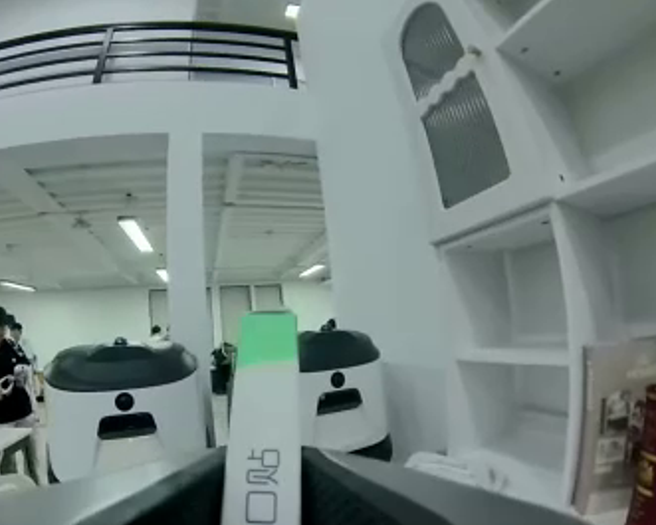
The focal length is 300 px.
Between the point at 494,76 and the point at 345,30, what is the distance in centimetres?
155.4

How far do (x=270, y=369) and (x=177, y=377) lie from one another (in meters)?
0.898

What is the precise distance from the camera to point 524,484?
461 mm

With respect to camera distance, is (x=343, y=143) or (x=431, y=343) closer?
(x=431, y=343)

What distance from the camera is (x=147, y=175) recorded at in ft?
8.398

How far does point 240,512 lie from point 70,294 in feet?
20.871

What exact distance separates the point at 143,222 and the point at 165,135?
88.19 inches

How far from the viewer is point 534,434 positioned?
64.7 centimetres

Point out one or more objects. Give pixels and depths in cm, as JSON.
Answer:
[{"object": "packet", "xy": [262, 490], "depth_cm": 7.7}]

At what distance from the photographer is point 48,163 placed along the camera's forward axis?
1896 millimetres

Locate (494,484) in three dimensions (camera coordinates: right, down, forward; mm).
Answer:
(329, 393, 448)

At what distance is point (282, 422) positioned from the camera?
0.091 metres

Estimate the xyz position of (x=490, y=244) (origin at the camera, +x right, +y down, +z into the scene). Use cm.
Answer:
(37.7, -4.6, 68.0)

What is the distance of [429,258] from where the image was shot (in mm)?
1135

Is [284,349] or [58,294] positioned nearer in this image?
[284,349]

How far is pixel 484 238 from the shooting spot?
625mm

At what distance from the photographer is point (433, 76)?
2.247ft
